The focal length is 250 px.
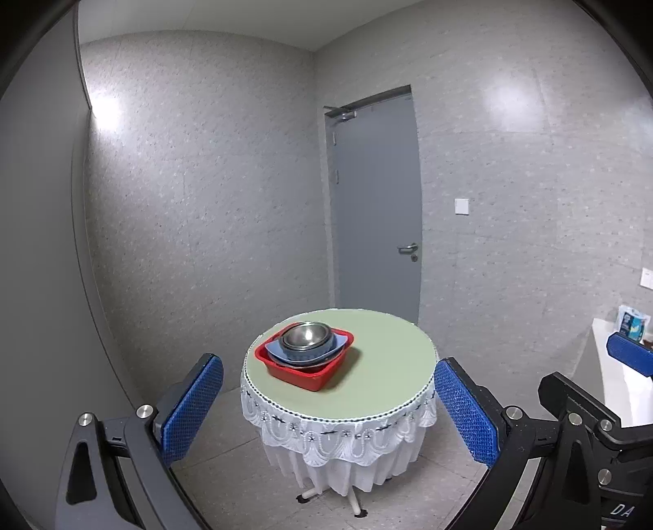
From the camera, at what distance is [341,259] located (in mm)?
2320

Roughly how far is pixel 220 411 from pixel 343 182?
201.6cm

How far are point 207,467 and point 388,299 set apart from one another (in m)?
1.760

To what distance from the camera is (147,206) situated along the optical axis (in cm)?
123.4

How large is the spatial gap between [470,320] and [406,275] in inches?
22.90

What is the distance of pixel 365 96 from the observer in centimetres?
157.4

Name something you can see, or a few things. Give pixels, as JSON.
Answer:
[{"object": "metal bowl", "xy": [307, 334]}, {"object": "blue bowl", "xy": [304, 354]}, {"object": "round table", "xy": [379, 391]}]

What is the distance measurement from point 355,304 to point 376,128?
1.531 meters

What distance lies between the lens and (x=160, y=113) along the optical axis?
3.631 ft

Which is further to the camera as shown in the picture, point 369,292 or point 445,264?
point 369,292

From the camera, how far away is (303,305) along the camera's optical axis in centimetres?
225.4

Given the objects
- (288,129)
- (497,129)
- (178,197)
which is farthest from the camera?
(288,129)

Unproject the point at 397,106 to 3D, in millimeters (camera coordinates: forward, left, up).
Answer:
(1455, -489, 1159)

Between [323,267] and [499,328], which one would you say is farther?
[323,267]

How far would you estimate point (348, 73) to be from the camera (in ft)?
5.248

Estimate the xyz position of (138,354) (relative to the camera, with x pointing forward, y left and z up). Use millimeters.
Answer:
(1293, 1317, -589)

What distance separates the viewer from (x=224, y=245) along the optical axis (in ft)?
5.460

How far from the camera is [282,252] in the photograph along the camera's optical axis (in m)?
2.005
